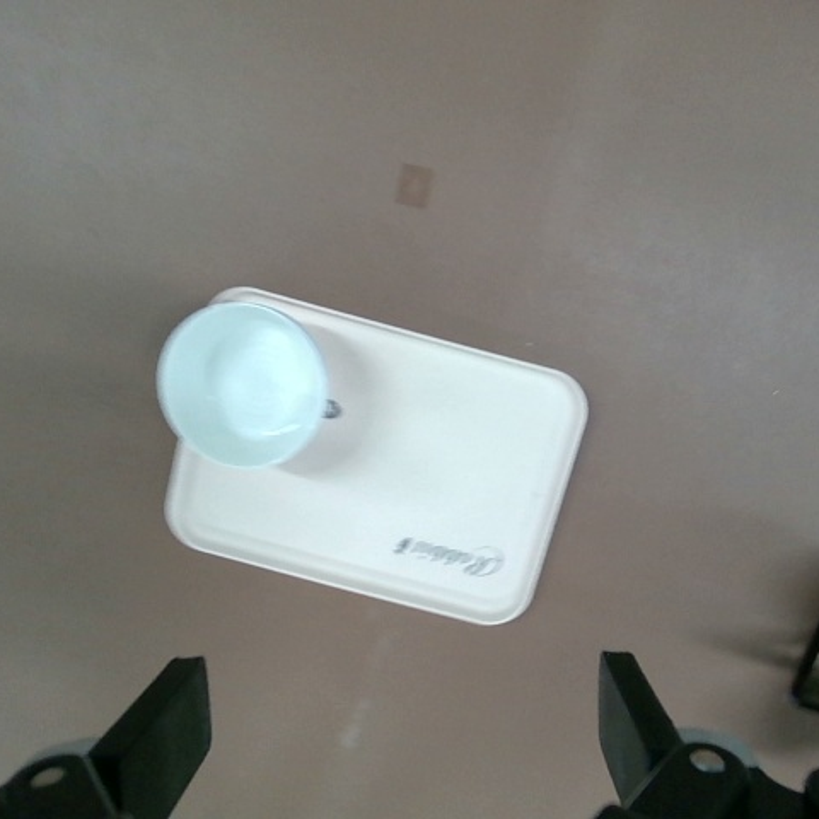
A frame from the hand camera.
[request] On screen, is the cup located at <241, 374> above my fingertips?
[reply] yes
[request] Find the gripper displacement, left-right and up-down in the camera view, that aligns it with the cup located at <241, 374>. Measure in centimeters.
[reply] left by 14.9 centimeters; up by 6.4 centimeters
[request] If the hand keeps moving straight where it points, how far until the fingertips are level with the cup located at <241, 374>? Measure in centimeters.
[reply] 34.6 centimeters
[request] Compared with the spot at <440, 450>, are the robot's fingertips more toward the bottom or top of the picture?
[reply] bottom
